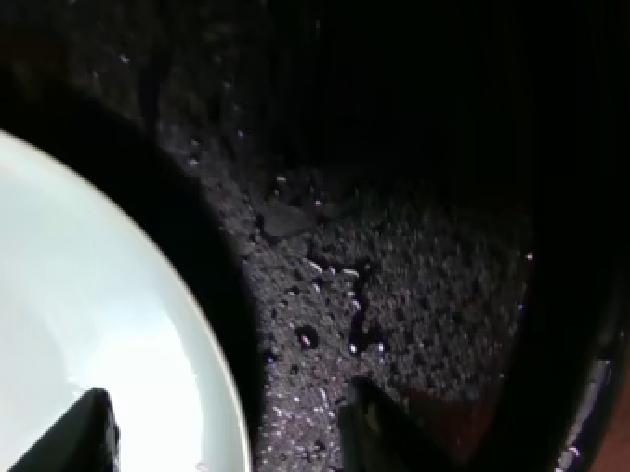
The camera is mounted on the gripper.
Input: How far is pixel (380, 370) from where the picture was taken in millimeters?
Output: 165 millimeters
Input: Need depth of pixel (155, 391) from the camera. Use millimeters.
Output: 163 millimeters
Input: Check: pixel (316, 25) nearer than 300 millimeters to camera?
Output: yes
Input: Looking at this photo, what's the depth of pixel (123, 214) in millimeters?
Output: 148 millimeters
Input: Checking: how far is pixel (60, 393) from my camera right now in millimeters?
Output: 164 millimeters
